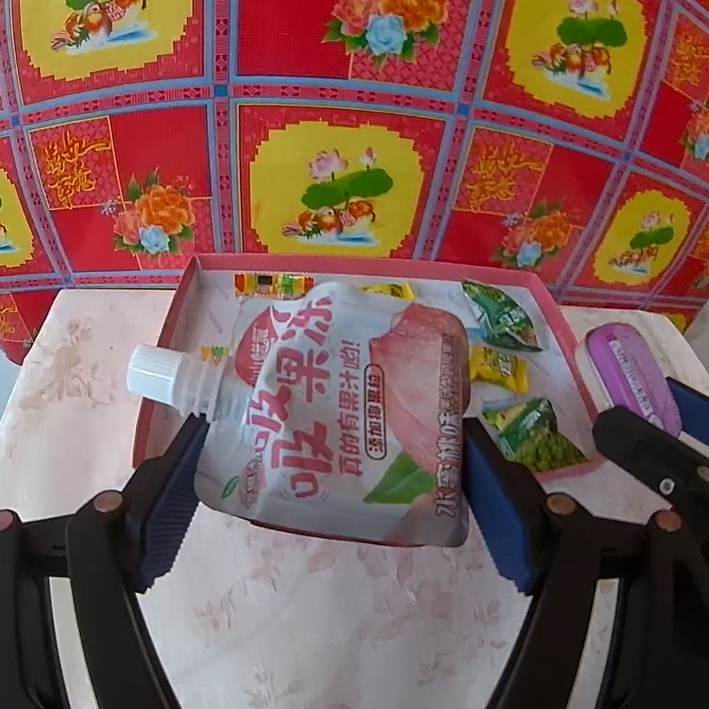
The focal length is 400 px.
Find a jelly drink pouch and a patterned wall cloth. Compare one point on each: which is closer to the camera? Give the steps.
Jelly drink pouch: at (339, 437), depth: about 9.7 cm
Patterned wall cloth: at (553, 73), depth: about 19.5 cm
Depths: 9.7 < 19.5
Answer: jelly drink pouch
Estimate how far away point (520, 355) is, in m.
0.282
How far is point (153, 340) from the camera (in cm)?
26.3
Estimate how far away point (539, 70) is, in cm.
19.5
